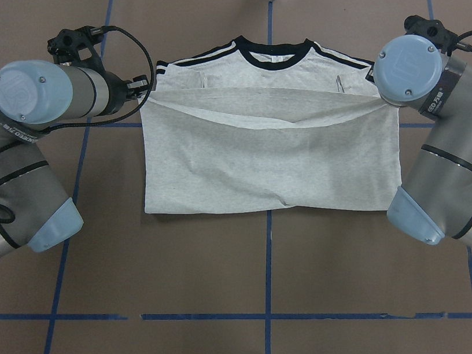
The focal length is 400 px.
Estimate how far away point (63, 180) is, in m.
0.852
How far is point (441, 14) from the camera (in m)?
1.019
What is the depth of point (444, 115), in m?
0.497
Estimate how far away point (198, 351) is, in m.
0.734
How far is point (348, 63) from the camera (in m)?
0.947
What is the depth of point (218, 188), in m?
0.841
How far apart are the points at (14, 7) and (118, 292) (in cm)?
77.5
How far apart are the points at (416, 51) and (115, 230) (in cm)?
65.1
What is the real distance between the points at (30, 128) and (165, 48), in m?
0.510
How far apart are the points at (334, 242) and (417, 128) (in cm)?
32.4
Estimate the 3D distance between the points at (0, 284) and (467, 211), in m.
0.824
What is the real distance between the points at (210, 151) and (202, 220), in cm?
14.7
